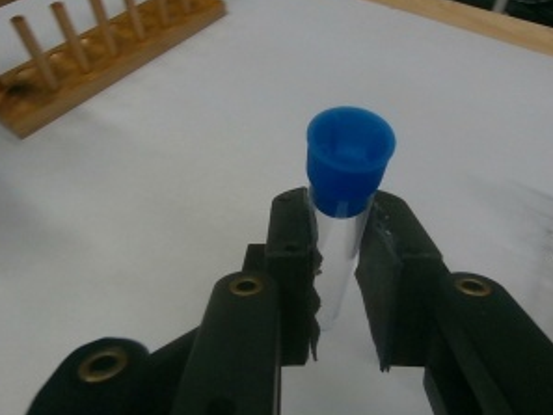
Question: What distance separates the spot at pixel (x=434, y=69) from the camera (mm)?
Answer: 362 mm

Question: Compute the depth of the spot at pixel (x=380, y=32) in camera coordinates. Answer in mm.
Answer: 403 mm

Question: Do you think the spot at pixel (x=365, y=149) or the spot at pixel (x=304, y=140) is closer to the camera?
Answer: The spot at pixel (x=365, y=149)

